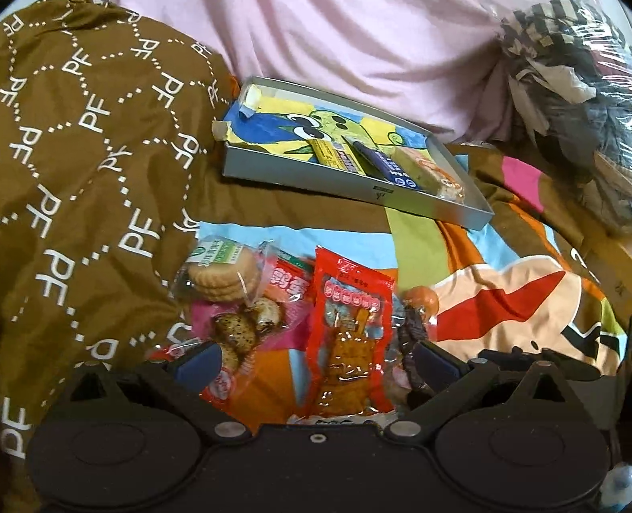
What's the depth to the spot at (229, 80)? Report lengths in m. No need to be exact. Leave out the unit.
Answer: 0.33
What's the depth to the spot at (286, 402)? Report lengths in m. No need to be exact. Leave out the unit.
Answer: 0.18
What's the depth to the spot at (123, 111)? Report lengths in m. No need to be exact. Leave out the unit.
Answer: 0.20
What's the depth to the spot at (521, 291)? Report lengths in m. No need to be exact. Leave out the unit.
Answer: 0.33
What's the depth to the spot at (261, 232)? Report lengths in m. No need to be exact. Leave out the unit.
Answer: 0.27
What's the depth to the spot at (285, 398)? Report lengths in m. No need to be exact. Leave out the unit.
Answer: 0.18
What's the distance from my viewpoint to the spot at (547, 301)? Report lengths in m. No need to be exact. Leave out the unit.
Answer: 0.29
